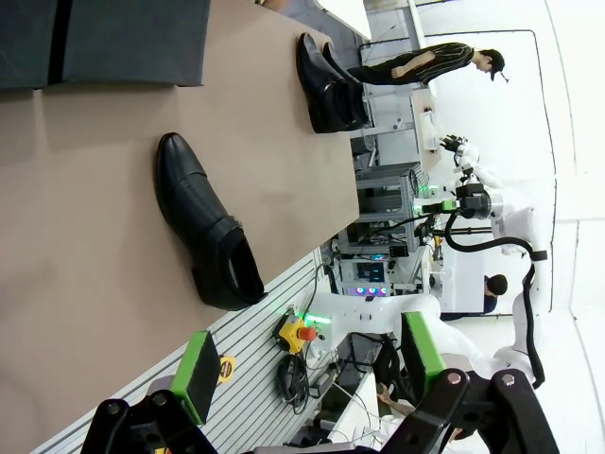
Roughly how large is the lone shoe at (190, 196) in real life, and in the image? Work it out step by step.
True size ≈ 27.3 cm
Endpoints: (162, 135), (242, 309)
Size in pixels = √((242 - 162)² + (309 - 135)²) = 192 px
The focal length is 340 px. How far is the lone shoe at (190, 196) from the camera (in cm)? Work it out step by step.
Depth = focal length · true size / size in pixels = 340 · 27.3 / 192 = 48.3 cm
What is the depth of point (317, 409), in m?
1.094
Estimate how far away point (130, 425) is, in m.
0.088
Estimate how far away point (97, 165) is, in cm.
36.8
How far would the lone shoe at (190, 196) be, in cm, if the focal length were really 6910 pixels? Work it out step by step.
Depth = focal length · true size / size in pixels = 6910 · 27.3 / 192 = 982.5 cm
